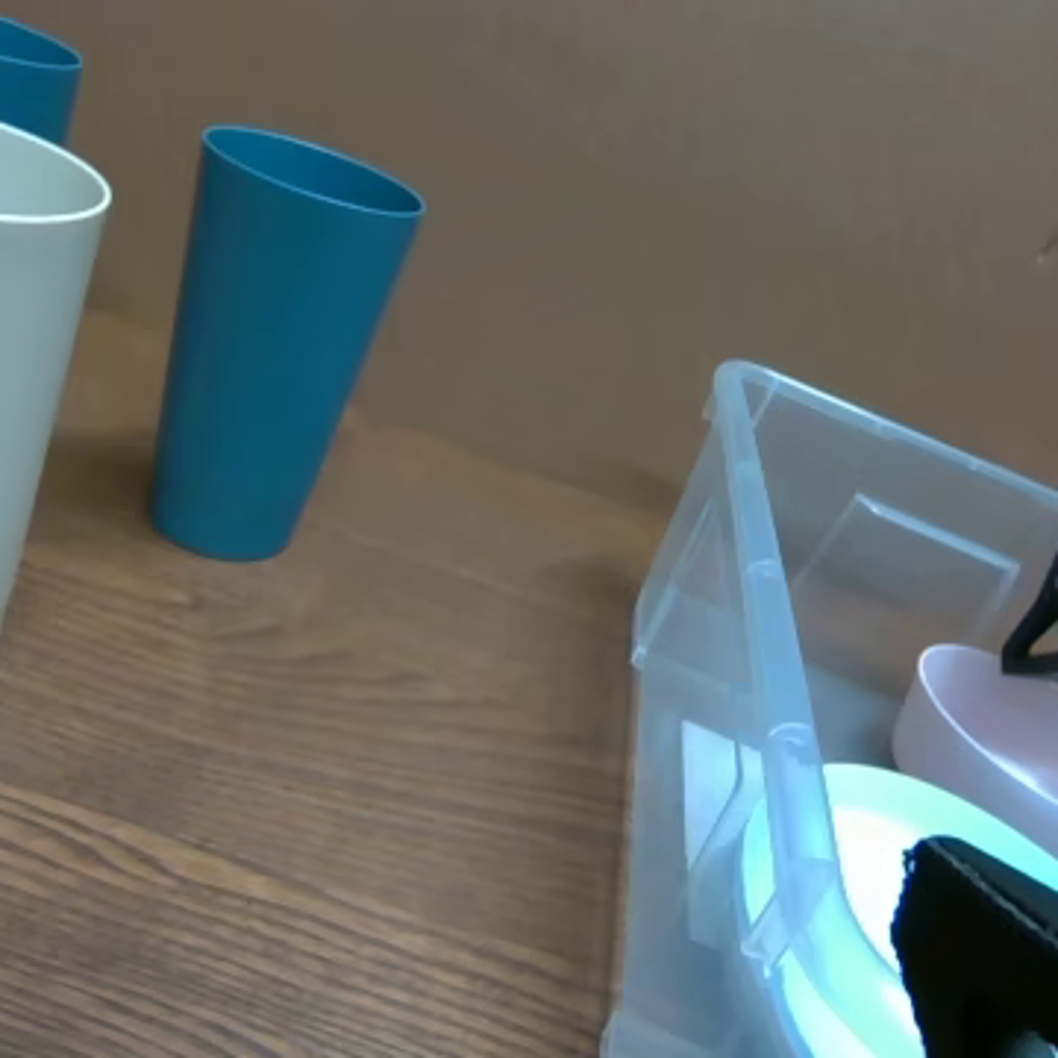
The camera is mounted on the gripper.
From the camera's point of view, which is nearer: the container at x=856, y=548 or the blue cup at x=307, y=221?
blue cup
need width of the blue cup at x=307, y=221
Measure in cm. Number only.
8
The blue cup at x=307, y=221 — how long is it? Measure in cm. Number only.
18
